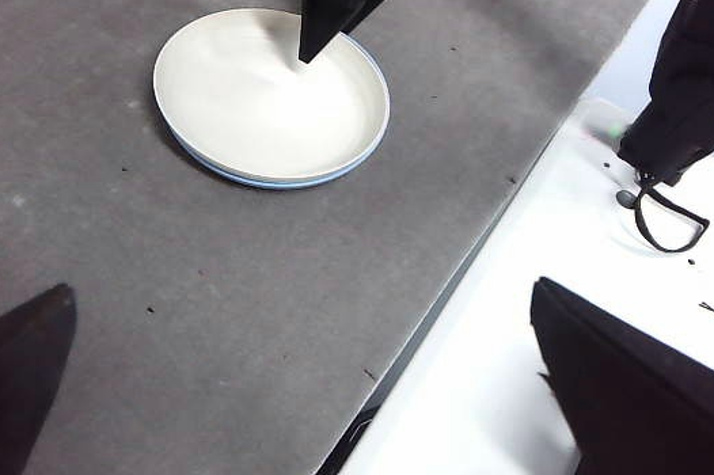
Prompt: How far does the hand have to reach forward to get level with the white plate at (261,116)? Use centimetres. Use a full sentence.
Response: The approach depth from the fingertips to the white plate at (261,116) is about 40.7 cm.

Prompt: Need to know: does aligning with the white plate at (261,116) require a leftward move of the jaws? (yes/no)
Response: yes

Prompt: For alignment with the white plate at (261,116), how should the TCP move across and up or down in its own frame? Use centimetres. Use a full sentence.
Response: Aligning the claw with the white plate at (261,116) in the tool frame takes 4.0 cm to the left and 8.8 cm down.

